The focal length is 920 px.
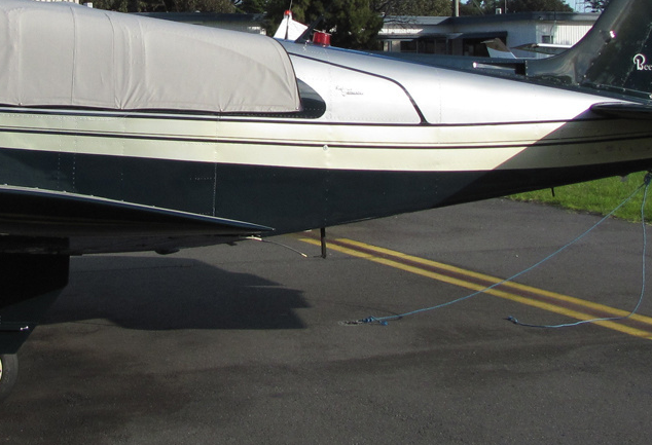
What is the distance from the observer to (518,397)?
6147 millimetres

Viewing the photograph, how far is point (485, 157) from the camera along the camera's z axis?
698 cm

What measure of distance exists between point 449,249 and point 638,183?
7.37m

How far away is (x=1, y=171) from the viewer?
5.31 m

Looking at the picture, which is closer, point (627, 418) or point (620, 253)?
point (627, 418)

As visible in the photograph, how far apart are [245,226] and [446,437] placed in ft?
5.19

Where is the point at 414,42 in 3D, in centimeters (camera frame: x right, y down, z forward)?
(524, -1086, 5593)

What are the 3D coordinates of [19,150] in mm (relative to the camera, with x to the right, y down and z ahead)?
(-1850, -423, 5346)

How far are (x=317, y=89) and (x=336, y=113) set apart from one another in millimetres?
211

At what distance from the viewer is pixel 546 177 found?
7.32m

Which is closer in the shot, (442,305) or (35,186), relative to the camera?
(35,186)

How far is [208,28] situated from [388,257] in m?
4.70

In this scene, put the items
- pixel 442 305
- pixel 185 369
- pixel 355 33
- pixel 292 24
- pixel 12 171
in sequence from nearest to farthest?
pixel 12 171 → pixel 185 369 → pixel 442 305 → pixel 292 24 → pixel 355 33

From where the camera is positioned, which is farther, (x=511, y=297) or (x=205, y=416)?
(x=511, y=297)

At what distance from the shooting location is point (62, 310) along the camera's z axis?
7774 mm

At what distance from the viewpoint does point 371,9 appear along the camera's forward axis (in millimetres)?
43860

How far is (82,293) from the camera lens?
8432mm

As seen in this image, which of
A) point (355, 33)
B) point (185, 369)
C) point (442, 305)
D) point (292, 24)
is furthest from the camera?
point (355, 33)

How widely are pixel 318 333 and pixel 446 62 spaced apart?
256 cm

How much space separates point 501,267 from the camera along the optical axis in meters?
10.0

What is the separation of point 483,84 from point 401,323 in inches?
80.2

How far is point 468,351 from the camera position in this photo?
7.08 metres

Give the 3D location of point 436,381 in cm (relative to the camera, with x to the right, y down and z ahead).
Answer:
(68, 101, 637)
